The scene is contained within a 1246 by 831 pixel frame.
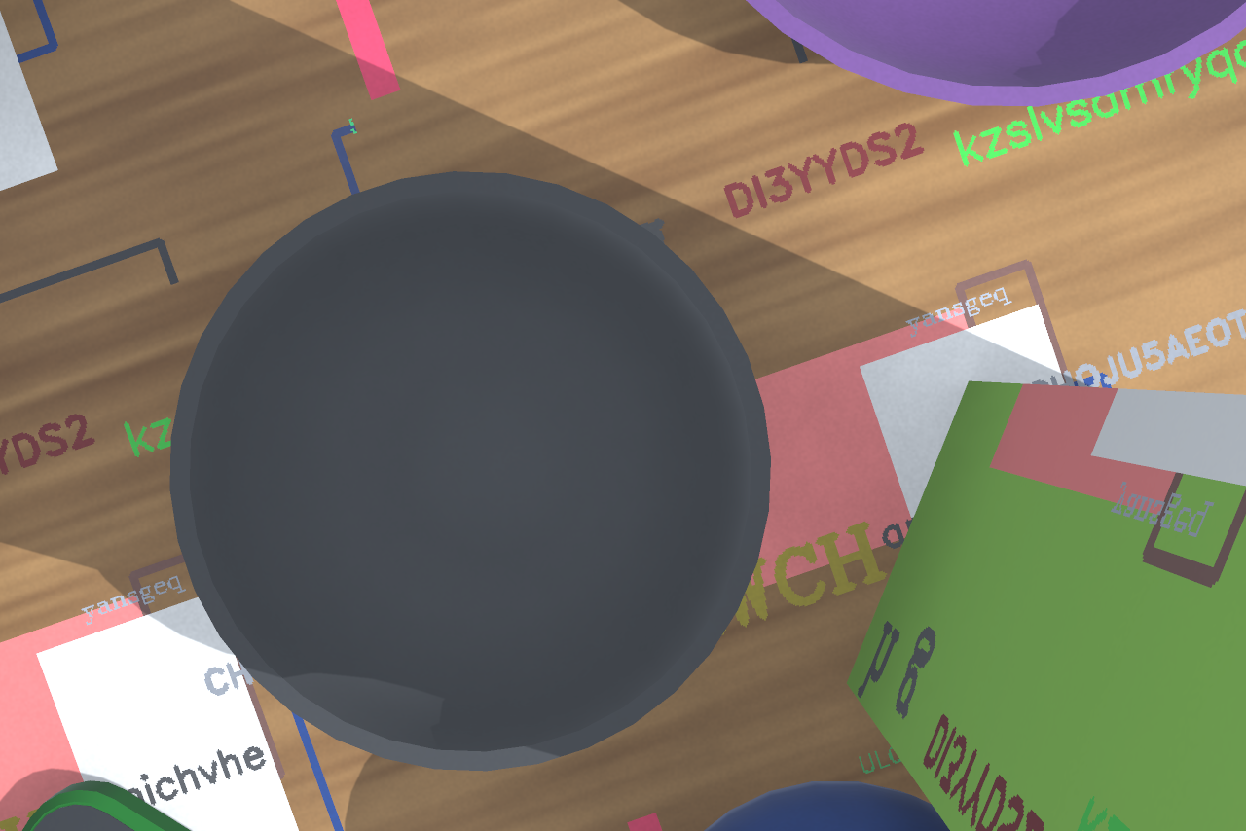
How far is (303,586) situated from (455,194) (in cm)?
7.0

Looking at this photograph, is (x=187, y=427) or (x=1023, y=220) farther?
(x=1023, y=220)

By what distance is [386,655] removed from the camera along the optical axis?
0.216 m

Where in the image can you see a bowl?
(470, 471)

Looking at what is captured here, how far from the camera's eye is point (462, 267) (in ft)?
0.709

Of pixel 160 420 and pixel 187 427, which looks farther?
pixel 160 420

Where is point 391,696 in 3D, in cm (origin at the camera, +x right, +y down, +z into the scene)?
(-3.7, 4.5, 21.0)

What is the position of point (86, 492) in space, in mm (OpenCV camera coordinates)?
(-94, 14, 229)

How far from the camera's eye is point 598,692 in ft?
0.679

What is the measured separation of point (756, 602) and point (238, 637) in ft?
0.288

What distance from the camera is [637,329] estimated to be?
0.216 meters

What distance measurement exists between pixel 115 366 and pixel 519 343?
0.071 m

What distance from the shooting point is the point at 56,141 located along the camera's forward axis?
8.91 inches

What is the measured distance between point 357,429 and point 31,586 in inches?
2.55

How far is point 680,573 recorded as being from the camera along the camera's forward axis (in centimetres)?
21.3

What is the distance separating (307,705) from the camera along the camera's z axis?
19.9 cm

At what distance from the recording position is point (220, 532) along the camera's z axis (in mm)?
204
